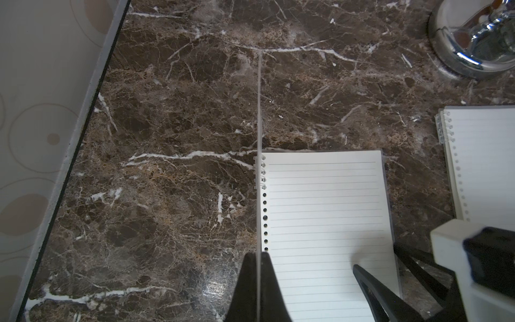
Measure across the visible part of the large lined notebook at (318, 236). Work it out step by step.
True size ≈ 17.9 cm
Edge pixels: (261, 238), (391, 235)
Size in pixels = sqrt((391 - 261)^2 + (238 - 235)^2) = 130 px
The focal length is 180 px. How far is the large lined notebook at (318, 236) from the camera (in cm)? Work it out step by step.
Distance = focal length * true size / size in pixels = 180 * 17.9 / 130 = 24.8 cm
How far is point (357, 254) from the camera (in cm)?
24.3
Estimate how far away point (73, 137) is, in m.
0.315
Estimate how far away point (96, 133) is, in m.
0.272
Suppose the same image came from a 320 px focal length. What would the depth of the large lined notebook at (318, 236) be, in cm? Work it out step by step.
Distance = focal length * true size / size in pixels = 320 * 17.9 / 130 = 44.1 cm
